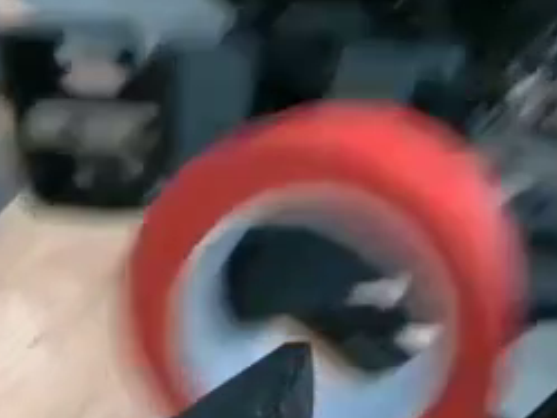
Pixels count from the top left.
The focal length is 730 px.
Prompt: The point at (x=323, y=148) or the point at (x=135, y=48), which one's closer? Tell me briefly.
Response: Closer: the point at (x=323, y=148)

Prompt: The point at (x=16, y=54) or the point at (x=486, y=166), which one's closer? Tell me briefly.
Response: Closer: the point at (x=486, y=166)

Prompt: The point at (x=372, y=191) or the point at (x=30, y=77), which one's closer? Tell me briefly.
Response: Closer: the point at (x=372, y=191)

